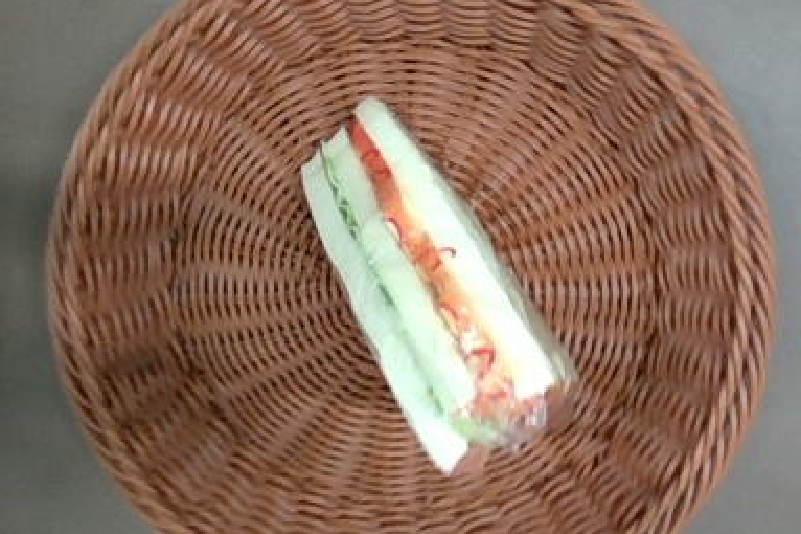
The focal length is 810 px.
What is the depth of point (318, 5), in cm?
32.2
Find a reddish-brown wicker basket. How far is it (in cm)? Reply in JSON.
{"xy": [226, 388], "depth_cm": 37.9}
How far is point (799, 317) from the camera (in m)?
0.37
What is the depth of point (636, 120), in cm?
33.3
